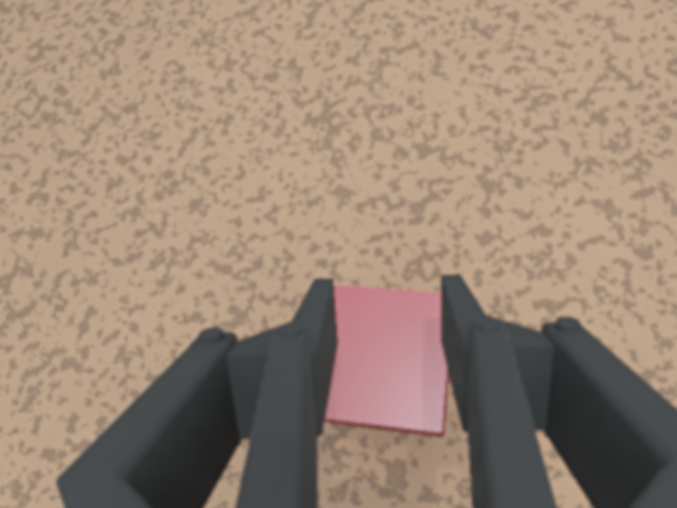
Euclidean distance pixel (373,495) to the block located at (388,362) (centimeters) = 6.1
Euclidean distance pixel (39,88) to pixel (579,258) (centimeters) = 30.2
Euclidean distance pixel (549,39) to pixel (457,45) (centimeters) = 4.5
